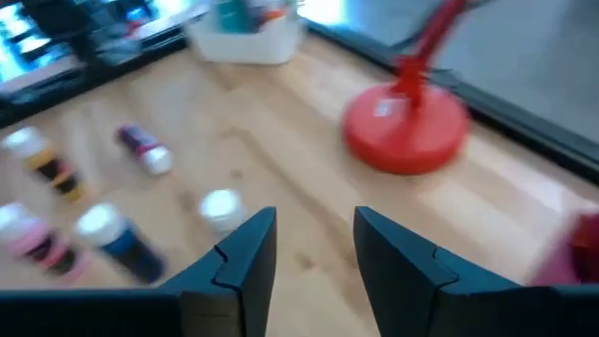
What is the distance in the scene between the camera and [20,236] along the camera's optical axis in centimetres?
27.6

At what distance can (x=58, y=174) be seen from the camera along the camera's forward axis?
1.241 ft

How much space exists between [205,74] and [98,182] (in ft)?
0.828

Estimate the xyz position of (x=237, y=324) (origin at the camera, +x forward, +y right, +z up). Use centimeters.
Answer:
(5.6, -1.1, -2.7)

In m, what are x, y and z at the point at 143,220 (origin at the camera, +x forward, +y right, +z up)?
(0.372, -0.182, -0.060)

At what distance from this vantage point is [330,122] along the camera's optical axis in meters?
0.442

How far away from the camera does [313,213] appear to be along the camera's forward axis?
0.350 meters

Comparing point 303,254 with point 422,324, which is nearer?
point 422,324

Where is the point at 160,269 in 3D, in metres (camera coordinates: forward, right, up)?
(0.321, -0.140, -0.101)

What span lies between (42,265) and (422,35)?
44.6 centimetres

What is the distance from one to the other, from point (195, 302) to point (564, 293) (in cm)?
4.1

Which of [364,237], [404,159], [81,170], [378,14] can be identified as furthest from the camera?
[378,14]

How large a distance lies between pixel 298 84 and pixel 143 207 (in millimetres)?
285

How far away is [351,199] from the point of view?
356 millimetres

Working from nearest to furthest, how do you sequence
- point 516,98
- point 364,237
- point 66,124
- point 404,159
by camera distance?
point 364,237
point 404,159
point 66,124
point 516,98

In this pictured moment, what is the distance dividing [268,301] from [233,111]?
42.2 cm

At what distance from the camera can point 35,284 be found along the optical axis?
0.334 m

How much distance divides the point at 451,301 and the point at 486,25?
2.537 meters

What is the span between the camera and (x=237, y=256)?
0.230ft

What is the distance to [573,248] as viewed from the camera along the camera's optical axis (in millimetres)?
169

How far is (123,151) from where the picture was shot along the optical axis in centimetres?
45.7

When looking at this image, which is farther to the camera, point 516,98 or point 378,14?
point 378,14

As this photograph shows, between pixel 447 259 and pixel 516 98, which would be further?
pixel 516 98
